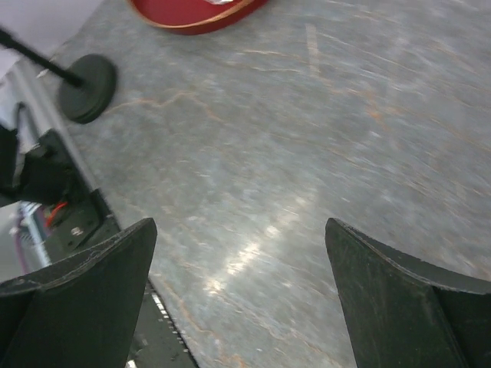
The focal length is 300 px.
Say whether the black stand located at (87, 88) is less than 80cm from the pincer tips.
A) Yes B) No
A
